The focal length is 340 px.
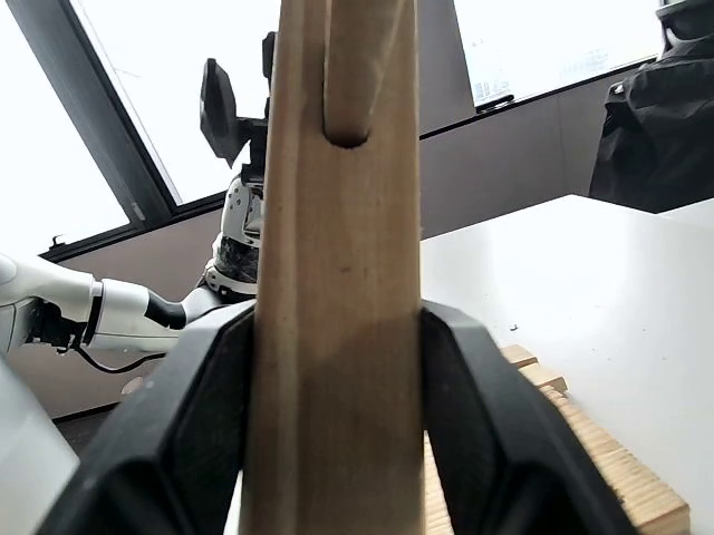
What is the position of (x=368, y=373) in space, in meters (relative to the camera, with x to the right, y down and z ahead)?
(0.006, 0.021, 0.082)

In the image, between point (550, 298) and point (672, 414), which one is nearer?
point (672, 414)

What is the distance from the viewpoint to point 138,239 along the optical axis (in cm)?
151.4

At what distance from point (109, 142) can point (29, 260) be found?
146.1 centimetres

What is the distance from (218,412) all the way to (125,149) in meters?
1.76

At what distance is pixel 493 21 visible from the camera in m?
1.35

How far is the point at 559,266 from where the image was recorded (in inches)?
22.34

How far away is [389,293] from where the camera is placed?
86 mm

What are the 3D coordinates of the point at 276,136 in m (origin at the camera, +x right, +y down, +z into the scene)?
(-0.018, -0.041, 0.091)

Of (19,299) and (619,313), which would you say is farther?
(619,313)

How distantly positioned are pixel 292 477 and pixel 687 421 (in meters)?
0.38

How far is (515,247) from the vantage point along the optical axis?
67.9 cm

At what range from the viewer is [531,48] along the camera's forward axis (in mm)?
1389

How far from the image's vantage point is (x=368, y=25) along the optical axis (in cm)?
6.9

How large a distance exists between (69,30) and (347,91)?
1.90m

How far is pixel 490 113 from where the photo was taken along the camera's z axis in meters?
1.32

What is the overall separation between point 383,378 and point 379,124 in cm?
6.7

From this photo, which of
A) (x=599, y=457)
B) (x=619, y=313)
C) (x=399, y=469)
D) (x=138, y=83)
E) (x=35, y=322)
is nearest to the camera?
(x=399, y=469)

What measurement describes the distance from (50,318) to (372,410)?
375 millimetres

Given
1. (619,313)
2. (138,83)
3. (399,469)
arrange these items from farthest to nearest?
(138,83)
(619,313)
(399,469)

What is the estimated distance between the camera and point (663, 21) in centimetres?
77.8

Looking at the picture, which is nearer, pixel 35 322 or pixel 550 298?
pixel 35 322

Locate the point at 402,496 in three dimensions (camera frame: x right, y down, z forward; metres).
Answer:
(0.014, 0.050, 0.082)
